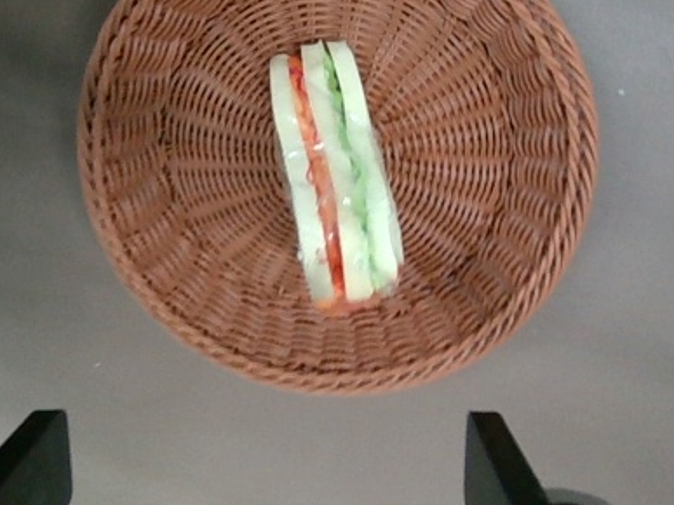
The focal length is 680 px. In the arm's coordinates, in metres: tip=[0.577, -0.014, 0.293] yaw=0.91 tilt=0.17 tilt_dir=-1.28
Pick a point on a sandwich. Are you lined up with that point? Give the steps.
Sandwich: at (333, 178)
Where the gripper would land: (333, 196)
Offset right in the picture ≈ -0.001 m
Offset up in the picture ≈ 0.007 m
Picture right, in the arm's axes = (cos(yaw), sin(yaw)) = (cos(0.91), sin(0.91)) = (0.614, 0.790)
Picture up, in the arm's axes = (-sin(yaw), cos(yaw)) = (-0.790, 0.614)
Move = offset right × picture right + offset up × picture up = -0.001 × (0.614, 0.790) + 0.007 × (-0.790, 0.614) = (-0.006, 0.004) m
Target = tip + move = (0.577, -0.014) + (-0.006, 0.004) = (0.571, -0.010) m
Length of the move = √((-0.006)² + 0.004²) = 0.007 m
Lined up (within 0.02 m)? 0.007 < 0.02, so yes
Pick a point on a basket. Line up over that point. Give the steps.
Basket: at (180, 6)
Where the gripper would land: (333, 196)
Offset right in the picture ≈ -0.091 m
Offset up in the picture ≈ 0.091 m
Picture right, in the arm's axes = (cos(yaw), sin(yaw)) = (cos(0.91), sin(0.91)) = (0.614, 0.790)
Picture up, in the arm's axes = (-sin(yaw), cos(yaw)) = (-0.790, 0.614)
Move = offset right × picture right + offset up × picture up = -0.091 × (0.614, 0.790) + 0.091 × (-0.790, 0.614) = (-0.128, -0.016) m
Target = tip + move = (0.577, -0.014) + (-0.128, -0.016) = (0.449, -0.030) m
Length of the move = √((-0.128)² + (-0.016)²) = 0.129 m
Lined up before the move (within 0.02 m)? 0.129 ≥ 0.02, so no
